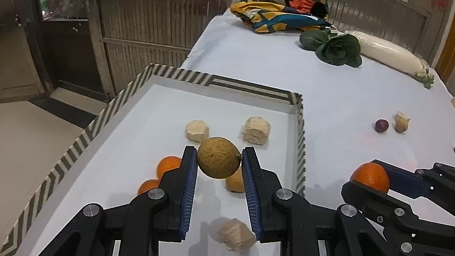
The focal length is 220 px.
Turn the picture a full 360 degrees. Is the brown round fruit at [381, 124] now to the right or left of the small tan round fruit at [218, 155]?
right
To drag the small tan round fruit at [218, 155] away from the brown round fruit at [381, 124], should I pull it leftward in the picture?
yes
